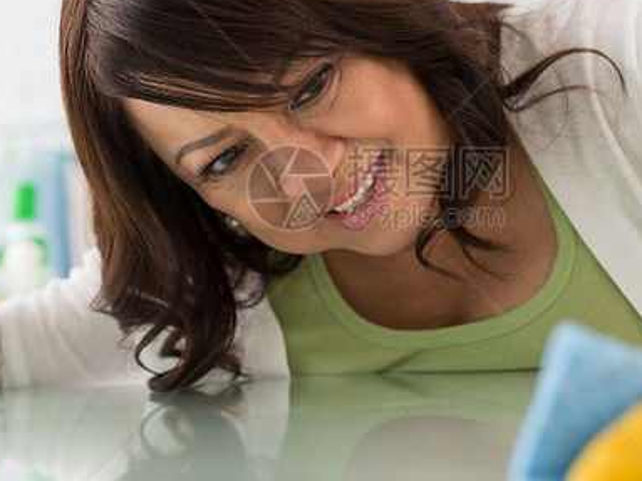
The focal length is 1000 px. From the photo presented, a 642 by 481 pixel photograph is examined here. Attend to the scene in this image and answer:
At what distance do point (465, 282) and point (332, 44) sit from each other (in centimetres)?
27

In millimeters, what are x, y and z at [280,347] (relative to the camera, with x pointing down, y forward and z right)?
(100, 947, -37)

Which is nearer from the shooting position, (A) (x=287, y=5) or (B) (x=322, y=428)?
(B) (x=322, y=428)

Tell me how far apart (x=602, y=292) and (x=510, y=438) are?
15.8 inches

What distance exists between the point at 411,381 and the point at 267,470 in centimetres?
36

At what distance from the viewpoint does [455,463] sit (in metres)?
0.41

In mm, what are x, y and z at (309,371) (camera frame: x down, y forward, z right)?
(121, 941, -10)

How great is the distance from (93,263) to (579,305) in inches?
19.9

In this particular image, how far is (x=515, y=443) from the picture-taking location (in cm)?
45

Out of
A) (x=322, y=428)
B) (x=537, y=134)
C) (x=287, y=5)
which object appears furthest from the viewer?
(x=537, y=134)

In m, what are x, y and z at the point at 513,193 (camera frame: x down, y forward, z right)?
(-0.04, 0.88, 0.17)

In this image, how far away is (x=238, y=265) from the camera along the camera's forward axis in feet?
3.20

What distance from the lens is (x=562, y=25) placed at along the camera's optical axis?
34.3 inches

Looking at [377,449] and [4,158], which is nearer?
[377,449]

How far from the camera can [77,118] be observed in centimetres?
84

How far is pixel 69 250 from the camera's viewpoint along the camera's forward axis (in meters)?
1.73

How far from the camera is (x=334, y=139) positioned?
759 mm

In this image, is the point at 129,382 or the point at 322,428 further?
the point at 129,382

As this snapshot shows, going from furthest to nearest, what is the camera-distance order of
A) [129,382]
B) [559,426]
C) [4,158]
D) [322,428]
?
[4,158] > [129,382] > [322,428] > [559,426]

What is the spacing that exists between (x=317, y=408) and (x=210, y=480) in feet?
0.77

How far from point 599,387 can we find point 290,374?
67 cm

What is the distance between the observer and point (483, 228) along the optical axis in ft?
2.89

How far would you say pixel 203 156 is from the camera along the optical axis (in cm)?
78
